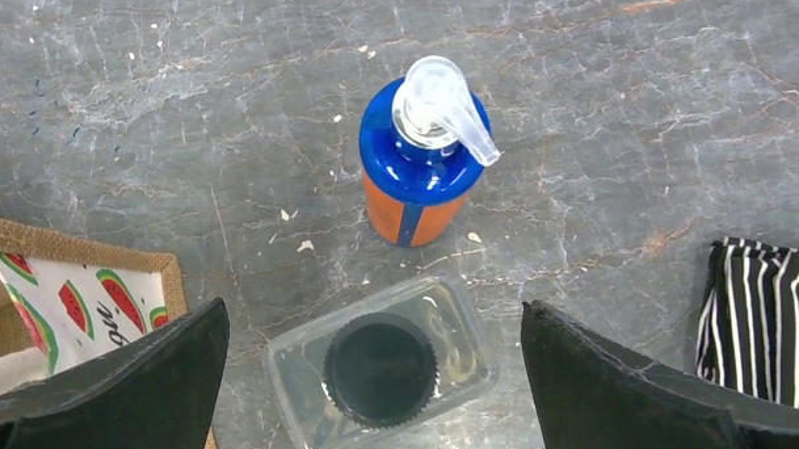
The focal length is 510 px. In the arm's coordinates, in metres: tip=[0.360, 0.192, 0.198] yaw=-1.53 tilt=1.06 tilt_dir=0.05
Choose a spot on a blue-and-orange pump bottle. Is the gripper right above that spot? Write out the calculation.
Blue-and-orange pump bottle: at (427, 147)
Spot straight below the gripper: (373, 319)
Offset right in the picture ≈ 0.019 m
Offset up in the picture ≈ 0.063 m
Picture right, in the arm's axes = (cos(yaw), sin(yaw)) = (cos(-1.53), sin(-1.53)) = (0.041, -0.999)
Picture up, in the arm's axes = (-sin(yaw), cos(yaw)) = (0.999, 0.041)
Move = offset right × picture right + offset up × picture up = 0.019 × (0.041, -0.999) + 0.063 × (0.999, 0.041) = (0.064, -0.016) m
New position = tip + move = (0.360, 0.192) + (0.064, -0.016) = (0.424, 0.176) m
Length of the move = √(0.064² + (-0.016)²) = 0.066 m
Lined up (within 0.02 m)? 0.066 ≥ 0.02, so no
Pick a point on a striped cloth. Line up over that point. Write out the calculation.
Striped cloth: at (748, 344)
Spot straight below the gripper: (373, 319)
Offset right in the picture ≈ 0.215 m
Offset up in the picture ≈ -0.007 m
Picture right, in the arm's axes = (cos(yaw), sin(yaw)) = (cos(-1.53), sin(-1.53)) = (0.041, -0.999)
Picture up, in the arm's axes = (-sin(yaw), cos(yaw)) = (0.999, 0.041)
Move = offset right × picture right + offset up × picture up = 0.215 × (0.041, -0.999) + (-0.007) × (0.999, 0.041) = (0.002, -0.215) m
New position = tip + move = (0.360, 0.192) + (0.002, -0.215) = (0.362, -0.023) m
Length of the move = √(0.002² + (-0.215)²) = 0.215 m
Already lined up (within 0.02 m)? 0.215 ≥ 0.02, so no
